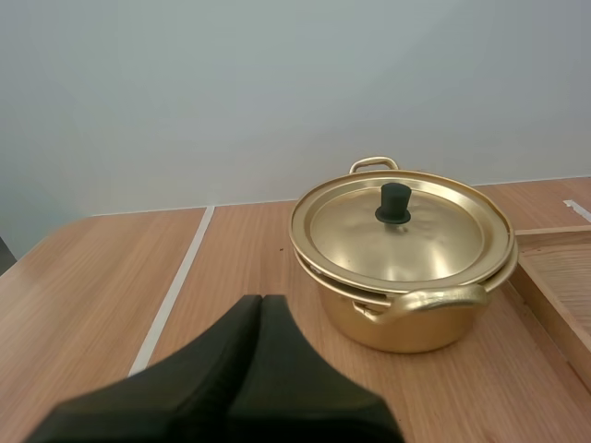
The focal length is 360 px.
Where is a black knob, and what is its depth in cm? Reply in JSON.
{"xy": [394, 203], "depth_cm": 26.9}
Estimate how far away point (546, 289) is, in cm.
27.6
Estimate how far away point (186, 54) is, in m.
0.409
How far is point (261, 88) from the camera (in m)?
0.428
